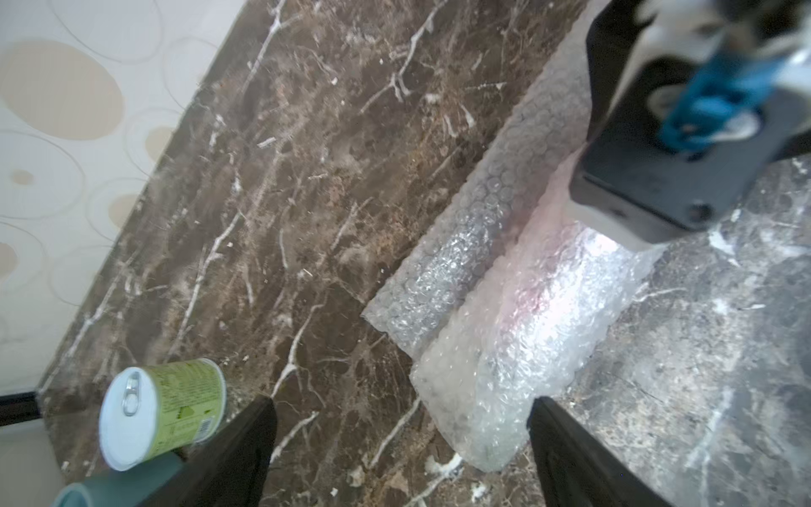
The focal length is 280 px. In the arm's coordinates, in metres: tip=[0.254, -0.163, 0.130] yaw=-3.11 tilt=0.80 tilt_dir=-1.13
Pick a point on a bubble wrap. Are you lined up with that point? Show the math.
Bubble wrap: at (508, 352)
Spot straight below the gripper: (451, 381)
Offset right in the picture ≈ 0.031 m
Offset up in the picture ≈ 0.015 m
Picture right, in the arm's axes = (cos(yaw), sin(yaw)) = (cos(-3.11), sin(-3.11)) = (-1.000, -0.032)
Picture up, in the arm's axes = (-sin(yaw), cos(yaw)) = (0.032, -1.000)
Move = offset right × picture right + offset up × picture up = 0.031 × (-1.000, -0.032) + 0.015 × (0.032, -1.000) = (-0.031, -0.016) m
New position = tip + move = (0.254, -0.163) + (-0.031, -0.016) = (0.223, -0.179) m
Length of the move = √((-0.031)² + (-0.016)²) = 0.035 m
Lined up (within 0.02 m)? 0.035 ≥ 0.02, so no
